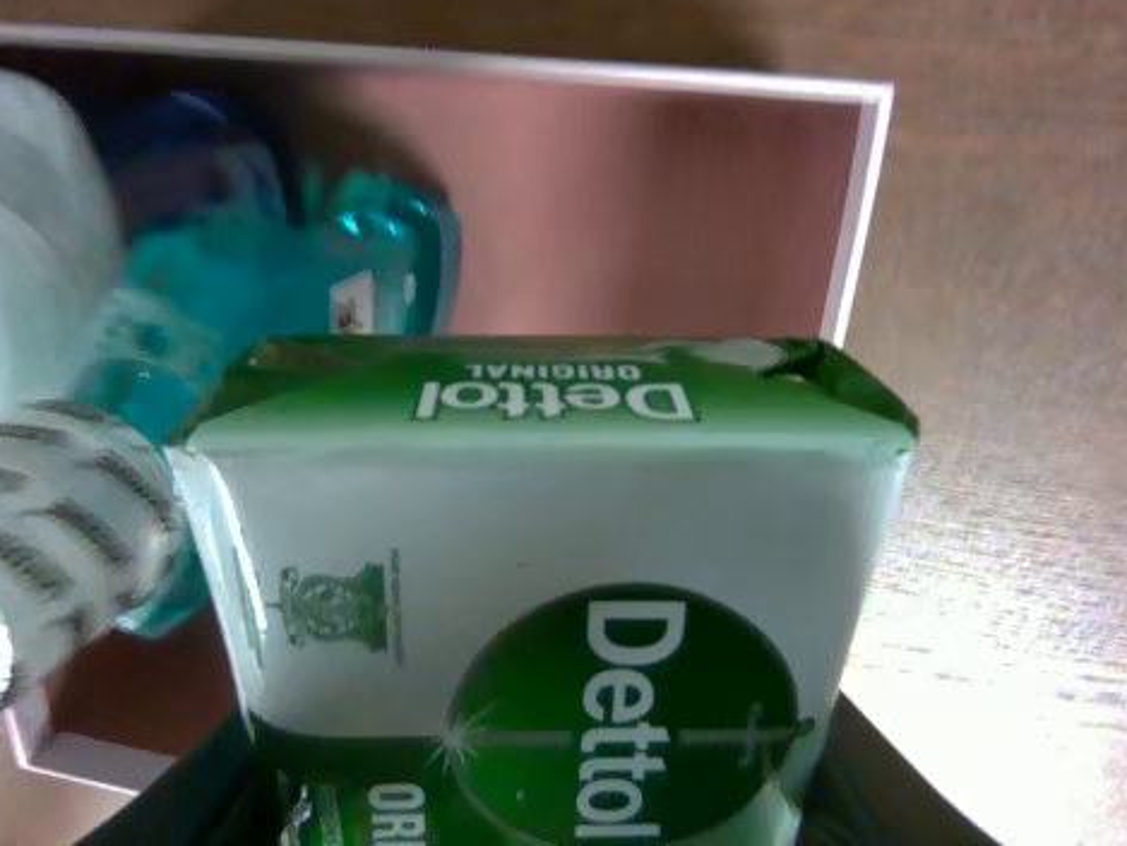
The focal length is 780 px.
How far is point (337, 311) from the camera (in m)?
0.153
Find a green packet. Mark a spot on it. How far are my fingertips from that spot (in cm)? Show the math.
Where the fingertips would meet: pixel (508, 696), depth ≈ 9.5 cm
Green packet: pixel (541, 532), depth ≈ 5.6 cm
Ahead = object depth - fingertip depth = 5.6 - 9.5 = -3.9 cm
Right of the fingertips ≈ 0.2 cm
Down from the fingertips ≈ -2.6 cm
Distance = √(ahead² + right² + down²) = √((-3.9)² + 0.2² + (-2.6)²) = 4.7 cm
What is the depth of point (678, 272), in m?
0.230
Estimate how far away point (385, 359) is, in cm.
6.8
